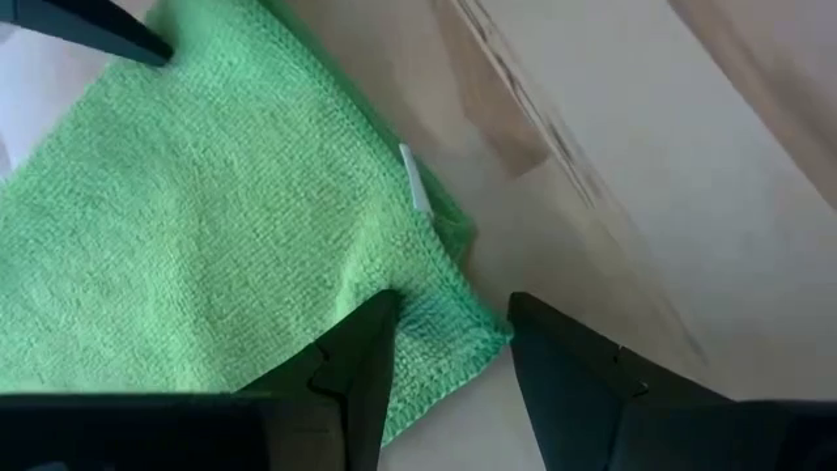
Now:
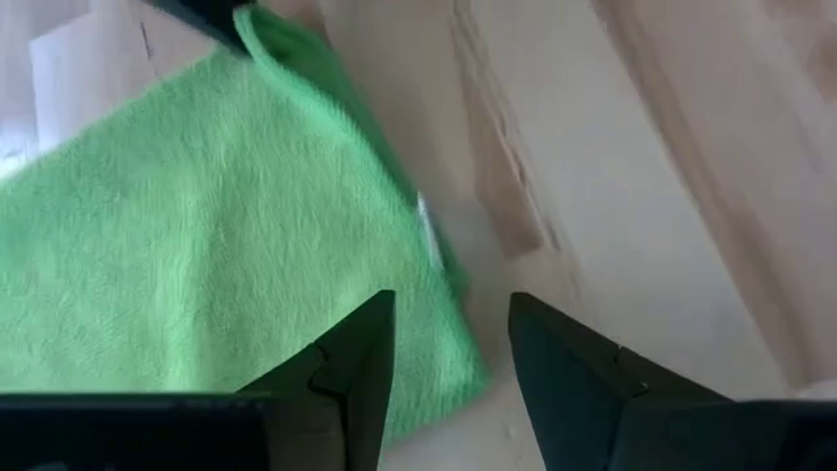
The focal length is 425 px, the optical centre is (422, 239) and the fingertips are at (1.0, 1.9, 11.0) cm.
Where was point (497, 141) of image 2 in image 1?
[477, 47]
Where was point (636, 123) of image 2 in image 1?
out of view
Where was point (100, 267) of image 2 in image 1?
[89, 285]
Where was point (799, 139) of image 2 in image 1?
out of view
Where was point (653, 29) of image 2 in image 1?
out of view
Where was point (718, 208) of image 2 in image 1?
[756, 74]
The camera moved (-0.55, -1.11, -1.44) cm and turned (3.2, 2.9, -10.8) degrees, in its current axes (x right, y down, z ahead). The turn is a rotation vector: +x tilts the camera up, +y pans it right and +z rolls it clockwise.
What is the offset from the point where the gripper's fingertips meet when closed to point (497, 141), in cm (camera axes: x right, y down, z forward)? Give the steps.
Match in image 1: (477, 47)
Lens distortion: small
Corrected for the turn = (477, 47) rotated by (-3.2, -2.9, 10.8) degrees = (486, 87)
Shift in y = 87 - 141 = -54 px
Pixels from centre = 87 - 239 = -152 px
Depth = (focal length × move down - pixels from centre × move ahead) / shift = (425 × (-1.11) - (-152) × (-1.44)) / (-54) = (-471.75 - 218.88) / (-54) = -690.63 / (-54) = 12.8 cm
Right of the camera = (x - centre x) × depth / focal length = (497 - 422) × 12.8 / 425 = 2.3 cm
Down from the camera = (y - centre y) × depth / focal length = (141 - 239) × 12.8 / 425 = -3.0 cm
From the fingertips = (right, down, depth) - fingertips = (2.3, -3.0, 12.8) - (1.0, 1.9, 11.0) = (1.3, -4.9, 1.8) cm
Between the fingers? no
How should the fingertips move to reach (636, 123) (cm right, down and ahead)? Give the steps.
Match in image 1: out of view, so can't triangulate
Estimated depth ≈ 12.1 cm
Right of the camera = (x - centre x) × depth / focal length = (636 - 422) × 12.1 / 425 = 6.1 cm
Down from the camera = (y - centre y) × depth / focal length = (123 - 239) × 12.1 / 425 = -3.3 cm
From the fingertips = (right, down, depth) - fingertips = (6.1, -3.3, 12.1) - (1.0, 1.9, 11.0) = (5.1, -5.2, 1.1) cm
Between the fingers? no
